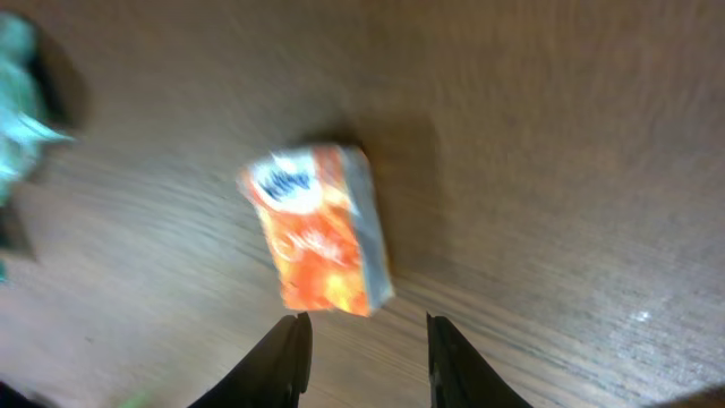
Q: fingertips to the orange packet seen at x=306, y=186, forward component along the gripper's axis only?
(1) 6.1 inches
(2) 2.4 inches
(3) 3.9 inches
(4) 1.5 inches
A: 2
Q: Gripper frame: the orange packet's up/down offset from the tool axis?
A: Up: 0.7 inches.
Q: Could you work out how far sideways the hand must move to line up with the orange packet?
(1) right: 0.8 inches
(2) left: 0.8 inches
A: 2
